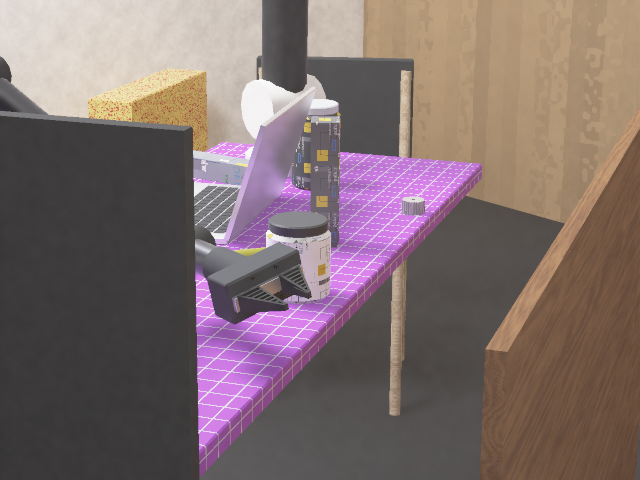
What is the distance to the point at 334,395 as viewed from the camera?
12.391ft

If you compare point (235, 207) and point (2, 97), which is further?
point (235, 207)

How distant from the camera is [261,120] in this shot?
2520mm

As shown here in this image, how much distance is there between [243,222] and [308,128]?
29.0 cm

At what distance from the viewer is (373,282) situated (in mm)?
2015

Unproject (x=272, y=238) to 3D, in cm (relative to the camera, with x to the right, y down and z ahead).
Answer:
(-6.2, -0.2, 187.4)

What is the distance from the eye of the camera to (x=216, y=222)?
221.2cm

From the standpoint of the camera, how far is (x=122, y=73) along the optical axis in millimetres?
5300

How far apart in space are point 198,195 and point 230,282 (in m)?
0.741

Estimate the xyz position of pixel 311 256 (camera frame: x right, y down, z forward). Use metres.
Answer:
(-0.011, 0.022, 1.867)

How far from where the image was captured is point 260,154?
211.3cm

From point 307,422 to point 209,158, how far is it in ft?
4.152

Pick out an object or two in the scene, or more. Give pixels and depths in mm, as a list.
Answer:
- box (326, 171): 2099 mm

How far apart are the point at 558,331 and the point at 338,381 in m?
2.338

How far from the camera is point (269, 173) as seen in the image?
7.357 ft

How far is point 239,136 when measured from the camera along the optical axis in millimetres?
5725

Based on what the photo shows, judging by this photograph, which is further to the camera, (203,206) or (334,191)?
(203,206)

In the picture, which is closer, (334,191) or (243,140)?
(334,191)
